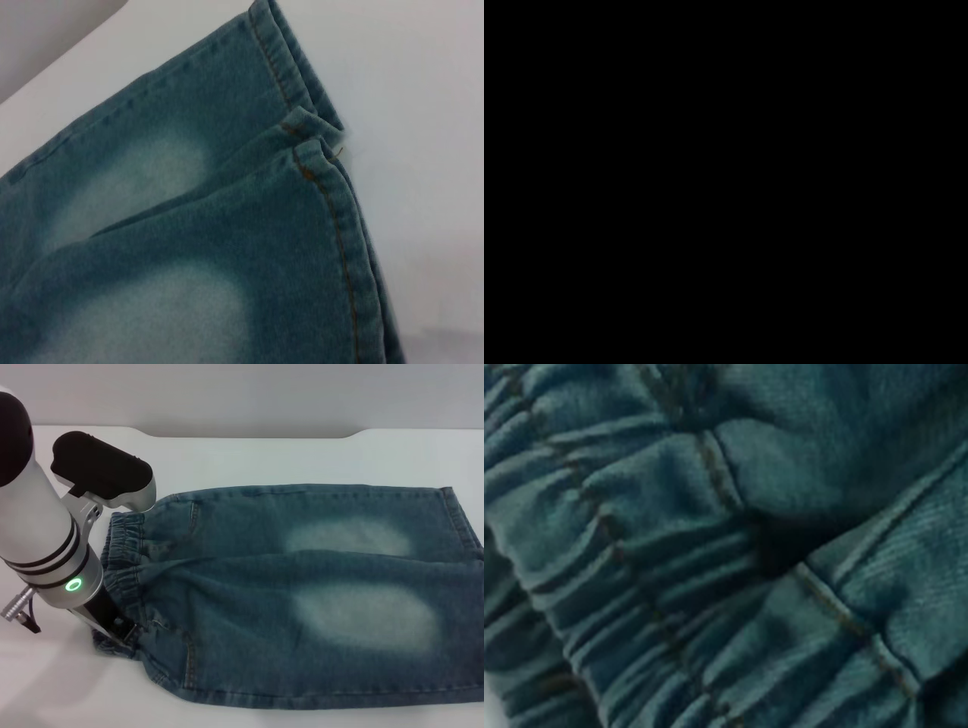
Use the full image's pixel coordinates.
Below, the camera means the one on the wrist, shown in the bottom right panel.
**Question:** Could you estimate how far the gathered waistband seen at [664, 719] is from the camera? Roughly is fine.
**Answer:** 8 in

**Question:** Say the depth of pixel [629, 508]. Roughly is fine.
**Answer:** 8 in

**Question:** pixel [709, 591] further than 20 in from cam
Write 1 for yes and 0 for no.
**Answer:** 0

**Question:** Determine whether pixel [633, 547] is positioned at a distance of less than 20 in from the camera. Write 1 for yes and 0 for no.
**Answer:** 1

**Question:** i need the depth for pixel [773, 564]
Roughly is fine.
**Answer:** 9 in

